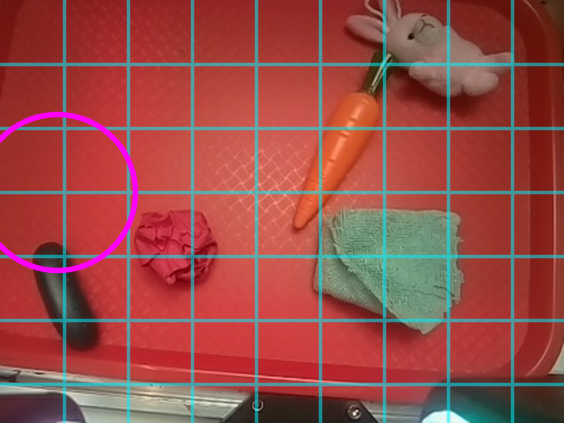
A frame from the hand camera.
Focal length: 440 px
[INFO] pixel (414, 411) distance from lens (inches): 10.6
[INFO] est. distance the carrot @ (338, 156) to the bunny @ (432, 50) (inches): 3.6
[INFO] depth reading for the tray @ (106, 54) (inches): 12.1
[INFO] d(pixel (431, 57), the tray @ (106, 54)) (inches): 8.7
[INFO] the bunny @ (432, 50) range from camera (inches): 11.6
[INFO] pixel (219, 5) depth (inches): 12.7
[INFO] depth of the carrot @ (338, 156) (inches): 11.3
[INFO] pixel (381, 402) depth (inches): 10.6
